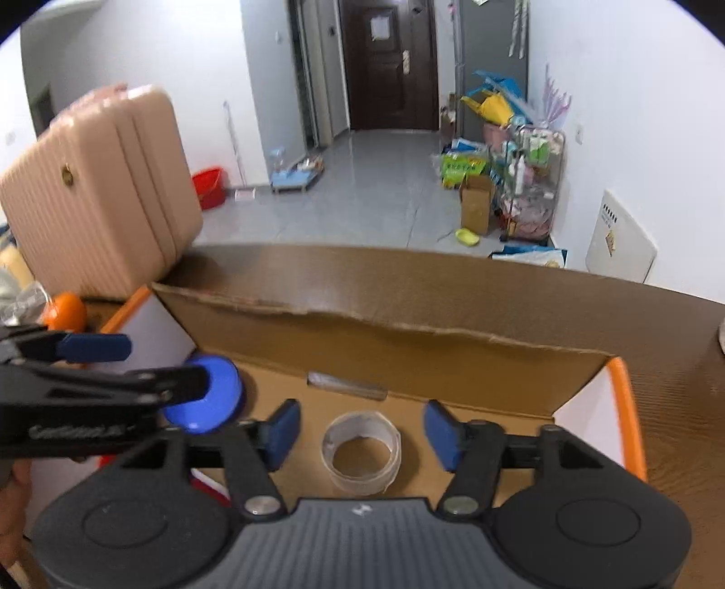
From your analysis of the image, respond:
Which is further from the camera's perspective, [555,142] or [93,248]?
[555,142]

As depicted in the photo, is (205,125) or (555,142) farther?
(205,125)

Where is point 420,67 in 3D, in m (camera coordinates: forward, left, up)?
(3.141, -0.678, 3.128)

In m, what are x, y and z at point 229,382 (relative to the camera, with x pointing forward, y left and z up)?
(0.223, 0.095, -0.039)

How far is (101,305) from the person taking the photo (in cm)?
34.0

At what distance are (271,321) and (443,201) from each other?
7.248ft

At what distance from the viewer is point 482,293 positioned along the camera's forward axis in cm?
29.7

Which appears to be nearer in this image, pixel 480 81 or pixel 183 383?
pixel 183 383

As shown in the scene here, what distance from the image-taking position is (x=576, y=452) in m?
0.072

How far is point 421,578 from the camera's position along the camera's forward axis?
39mm

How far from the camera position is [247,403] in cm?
22.6

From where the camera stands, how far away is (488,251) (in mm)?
1663

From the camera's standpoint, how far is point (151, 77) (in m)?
1.764

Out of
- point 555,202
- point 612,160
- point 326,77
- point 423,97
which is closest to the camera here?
point 612,160

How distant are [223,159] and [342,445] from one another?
279.1 centimetres

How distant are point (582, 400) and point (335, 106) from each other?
4.204 m

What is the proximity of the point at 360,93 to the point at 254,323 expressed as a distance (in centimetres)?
440.0

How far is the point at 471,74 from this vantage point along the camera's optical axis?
6.112ft

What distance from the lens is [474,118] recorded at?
2.111 meters

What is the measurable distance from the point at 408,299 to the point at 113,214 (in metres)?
0.296

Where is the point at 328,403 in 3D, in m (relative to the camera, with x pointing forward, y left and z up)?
(0.224, 0.025, -0.052)

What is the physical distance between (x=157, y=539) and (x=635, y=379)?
309mm

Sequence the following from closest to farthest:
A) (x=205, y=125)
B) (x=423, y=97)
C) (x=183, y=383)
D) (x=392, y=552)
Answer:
(x=392, y=552)
(x=183, y=383)
(x=205, y=125)
(x=423, y=97)
